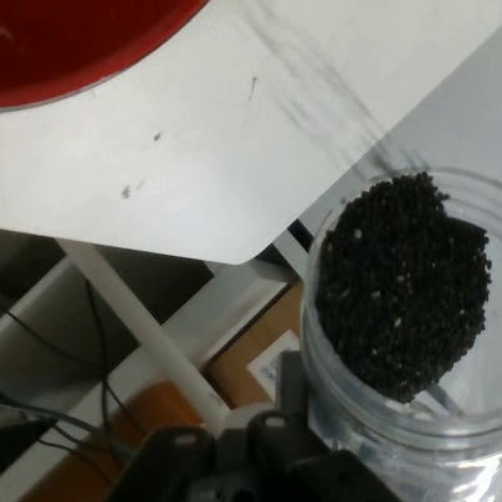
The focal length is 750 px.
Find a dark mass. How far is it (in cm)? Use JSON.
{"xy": [401, 286], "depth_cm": 18.5}
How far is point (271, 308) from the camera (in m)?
1.288
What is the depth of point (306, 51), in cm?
47.7
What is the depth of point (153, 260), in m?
1.370
